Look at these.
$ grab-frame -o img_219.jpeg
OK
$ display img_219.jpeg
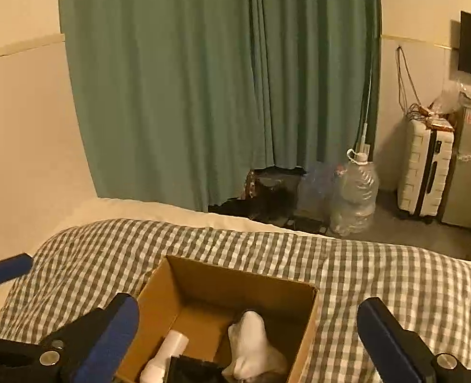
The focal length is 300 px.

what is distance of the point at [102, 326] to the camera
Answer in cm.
7.6 cm
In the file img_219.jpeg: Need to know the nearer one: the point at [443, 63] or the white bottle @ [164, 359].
The white bottle @ [164, 359]
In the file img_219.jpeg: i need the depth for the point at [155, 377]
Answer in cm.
33.7 cm
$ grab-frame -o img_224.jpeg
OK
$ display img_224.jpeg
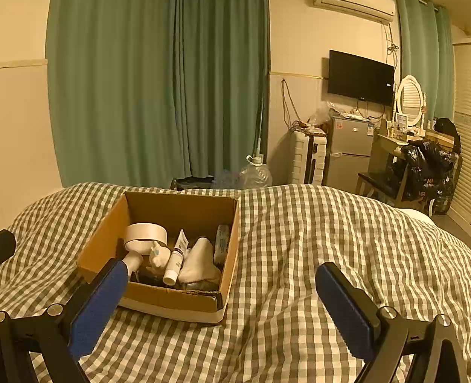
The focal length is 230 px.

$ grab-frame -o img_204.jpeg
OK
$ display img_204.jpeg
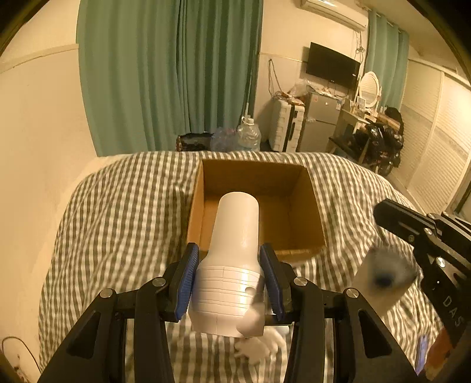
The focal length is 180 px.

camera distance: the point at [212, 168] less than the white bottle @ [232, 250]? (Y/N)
N
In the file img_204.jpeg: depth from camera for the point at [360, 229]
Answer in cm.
33.7 cm
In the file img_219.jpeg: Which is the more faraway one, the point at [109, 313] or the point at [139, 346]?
The point at [139, 346]
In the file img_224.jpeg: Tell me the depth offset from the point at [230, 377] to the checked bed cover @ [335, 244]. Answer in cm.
15.7 cm
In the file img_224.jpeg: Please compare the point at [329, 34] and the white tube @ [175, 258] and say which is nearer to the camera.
The white tube @ [175, 258]
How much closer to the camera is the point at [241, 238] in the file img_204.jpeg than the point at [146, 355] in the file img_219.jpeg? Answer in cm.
27.2 cm
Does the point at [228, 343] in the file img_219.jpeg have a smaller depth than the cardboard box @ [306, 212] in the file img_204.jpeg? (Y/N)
N
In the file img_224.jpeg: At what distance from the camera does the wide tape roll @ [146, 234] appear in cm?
38.0 cm
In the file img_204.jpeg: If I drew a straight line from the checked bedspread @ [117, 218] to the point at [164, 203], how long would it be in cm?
10.8 cm
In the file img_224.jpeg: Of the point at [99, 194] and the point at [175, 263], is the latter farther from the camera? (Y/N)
N
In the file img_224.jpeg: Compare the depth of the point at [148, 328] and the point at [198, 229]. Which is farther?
The point at [198, 229]
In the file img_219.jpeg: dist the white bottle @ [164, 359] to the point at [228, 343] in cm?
9.8 cm
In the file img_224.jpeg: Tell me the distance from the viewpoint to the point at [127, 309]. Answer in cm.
31.7 cm
